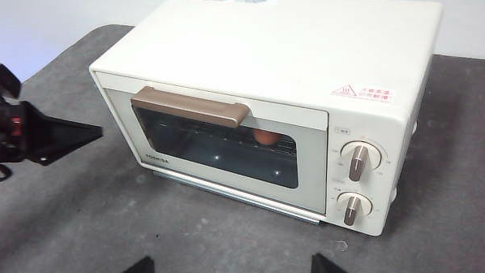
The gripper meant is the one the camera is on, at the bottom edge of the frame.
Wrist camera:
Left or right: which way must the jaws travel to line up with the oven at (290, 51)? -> right
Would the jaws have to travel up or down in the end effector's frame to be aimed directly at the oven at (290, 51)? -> up
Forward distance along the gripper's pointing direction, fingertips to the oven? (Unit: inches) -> 12.0
